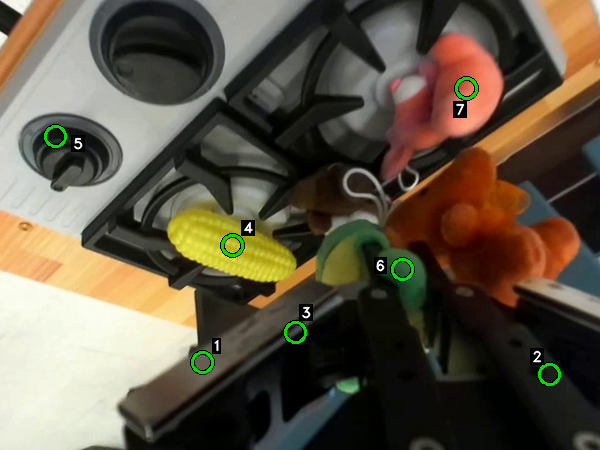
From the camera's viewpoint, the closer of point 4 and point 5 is point 5.
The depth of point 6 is 13.8 centimetres.
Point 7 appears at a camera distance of 20.2 centimetres.
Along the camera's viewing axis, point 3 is 11.0 centimetres out.
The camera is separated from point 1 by 10.0 centimetres.
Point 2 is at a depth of 8.4 centimetres.
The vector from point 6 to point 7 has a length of 10.8 centimetres.
